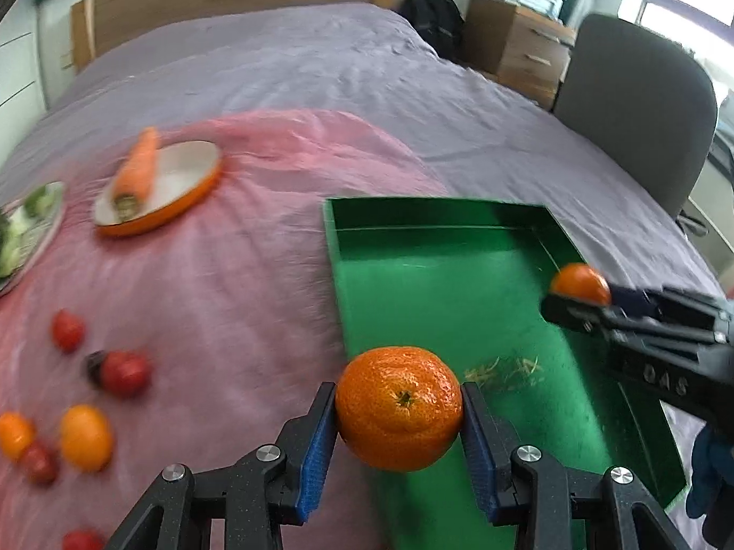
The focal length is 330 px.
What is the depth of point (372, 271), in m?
0.250
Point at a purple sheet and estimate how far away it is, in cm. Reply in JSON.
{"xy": [313, 74], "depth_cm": 54.8}
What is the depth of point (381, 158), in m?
0.342
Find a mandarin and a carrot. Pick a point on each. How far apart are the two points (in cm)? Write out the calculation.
Mandarin: pixel (400, 407), depth ~ 9.4 cm
Carrot: pixel (137, 168), depth ~ 24.3 cm
Difference across the image ~ 32.6 cm
Depth difference = 24.3 - 9.4 = 14.9 cm
Straight-line distance = sqrt(difference across the image**2 + depth difference**2) = sqrt(32.6**2 + 14.9**2) = 35.8 cm
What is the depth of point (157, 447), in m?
0.146
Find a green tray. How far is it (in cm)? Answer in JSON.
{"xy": [448, 277], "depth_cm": 26.0}
